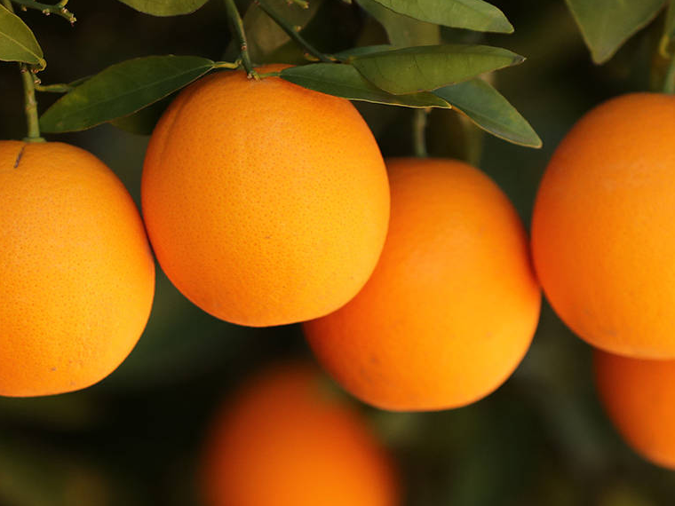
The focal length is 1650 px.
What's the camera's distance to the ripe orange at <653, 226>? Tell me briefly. 48.5 centimeters from the camera.
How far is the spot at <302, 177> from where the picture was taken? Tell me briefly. It's roughly 46.2 centimeters from the lens.
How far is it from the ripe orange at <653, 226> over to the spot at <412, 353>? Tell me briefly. Close to 8.3 centimeters.
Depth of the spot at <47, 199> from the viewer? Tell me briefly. The camera is 46.6 centimeters from the spot at <47, 199>.
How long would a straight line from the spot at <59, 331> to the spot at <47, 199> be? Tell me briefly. About 3.8 centimeters.
